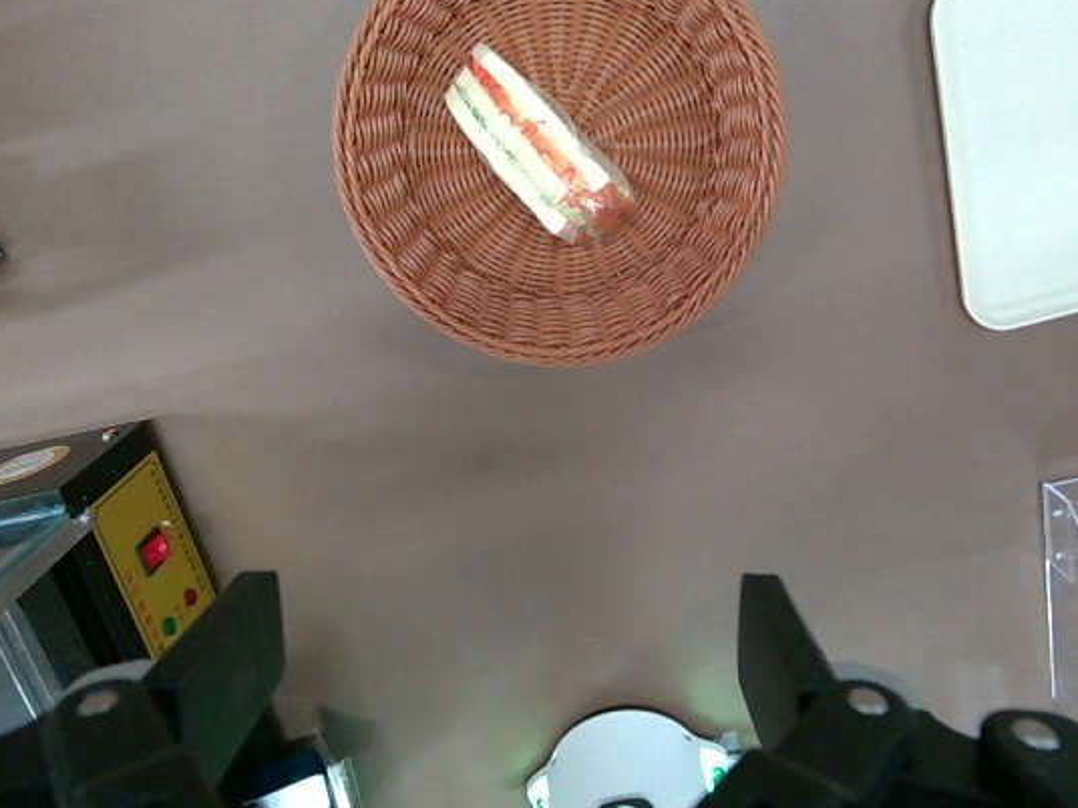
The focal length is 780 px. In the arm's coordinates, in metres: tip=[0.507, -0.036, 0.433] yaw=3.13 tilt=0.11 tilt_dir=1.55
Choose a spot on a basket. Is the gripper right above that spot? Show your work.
Basket: pixel (431, 274)
Going straight down, the gripper lands at: (554, 252)
Gap right in the image ≈ -0.086 m
Gap up in the image ≈ -0.010 m
Image right, in the arm's axes = (cos(yaw), sin(yaw)) = (cos(3.13), sin(3.13)) = (-1.000, 0.012)
Image up, in the arm's axes = (-sin(yaw), cos(yaw)) = (-0.012, -1.000)
Move = gap right * image right + gap up * image up = -0.086 * (-1.000, 0.012) + (-0.010) * (-0.012, -1.000) = (0.086, 0.009) m
Goal = tip + move = (0.507, -0.036) + (0.086, 0.009) = (0.593, -0.027) m
Length of the move = sqrt(0.086^2 + 0.009^2) = 0.086 m
Lined up (within 0.02 m)? 0.086 >= 0.02, so no
